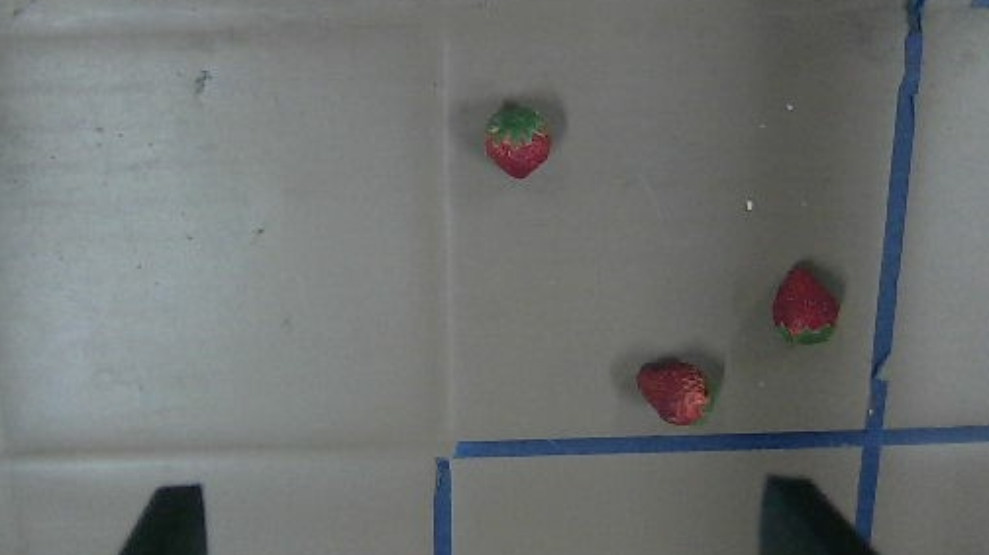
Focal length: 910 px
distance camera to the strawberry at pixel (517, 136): 43.8 cm
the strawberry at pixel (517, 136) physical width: 3.2 cm
